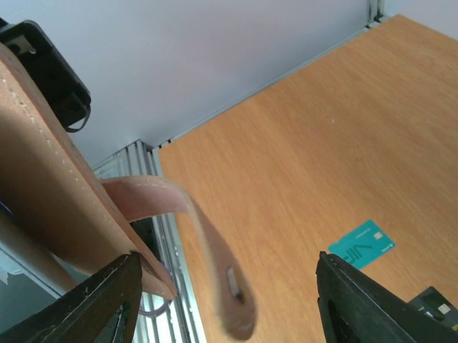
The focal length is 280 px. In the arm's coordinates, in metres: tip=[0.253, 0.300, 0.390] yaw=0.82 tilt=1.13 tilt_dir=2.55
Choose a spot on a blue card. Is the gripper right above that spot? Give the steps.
Blue card: at (366, 243)
Going straight down, the gripper lands: below the image
Gap right in the image ≈ 0.096 m
Gap up in the image ≈ 0.142 m
Image right, in the arm's axes = (cos(yaw), sin(yaw)) = (cos(0.82), sin(0.82)) = (0.682, 0.731)
Image up, in the arm's axes = (-sin(yaw), cos(yaw)) = (-0.731, 0.682)
Move = gap right × image right + gap up × image up = 0.096 × (0.682, 0.731) + 0.142 × (-0.731, 0.682) = (-0.038, 0.167) m
Goal = tip + move = (0.253, 0.300) + (-0.038, 0.167) = (0.215, 0.467) m
Length of the move = √((-0.038)² + 0.167²) = 0.171 m
Lined up (within 0.02 m)? 0.171 ≥ 0.02, so no
